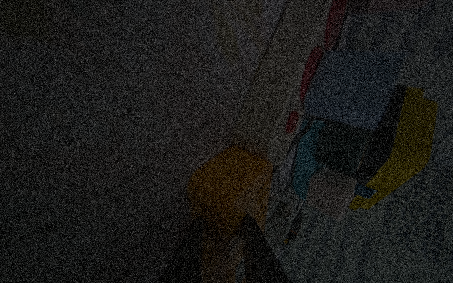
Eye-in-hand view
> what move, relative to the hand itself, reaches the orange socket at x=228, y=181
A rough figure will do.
The fingertips need to go 0 inches to the right, 1 inch up and 0 inches forward.
